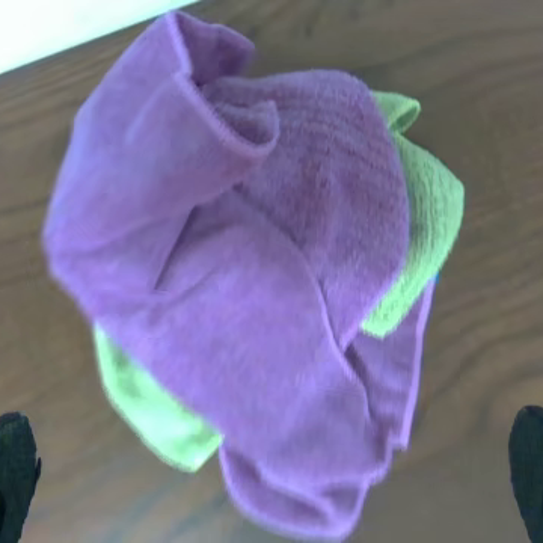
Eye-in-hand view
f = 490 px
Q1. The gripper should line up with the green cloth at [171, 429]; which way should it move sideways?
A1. left

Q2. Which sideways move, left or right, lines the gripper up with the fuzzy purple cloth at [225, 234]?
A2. left

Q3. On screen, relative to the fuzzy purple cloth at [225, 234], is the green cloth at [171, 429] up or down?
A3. down

